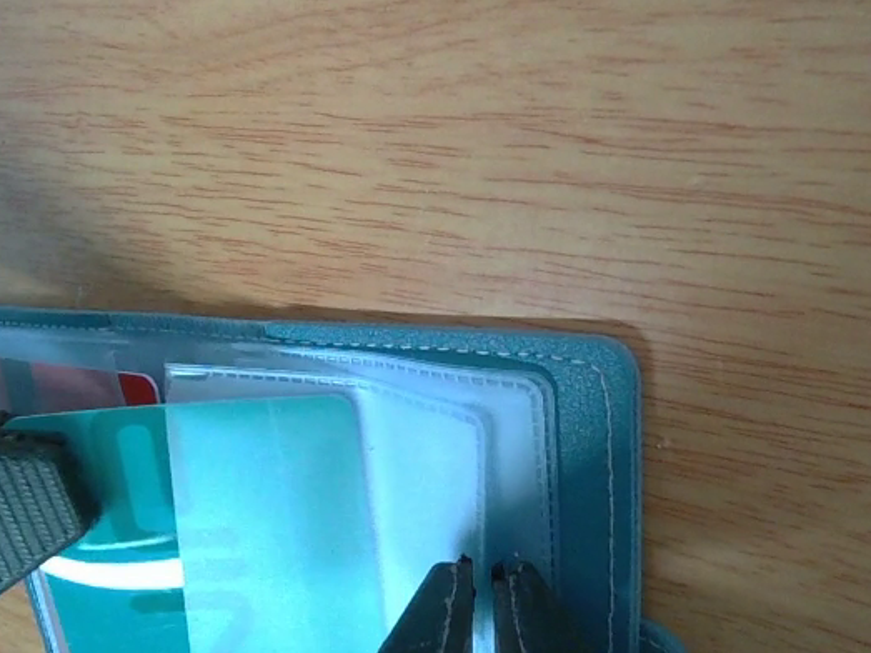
1. Sweeping sideways from the photo's centre, which direction gets you to the edge without ever passing the teal credit card seen at <220, 602>, left or right?
Right
2. Which image direction, right or left, takes a centred tool toward the teal credit card seen at <220, 602>?
Left
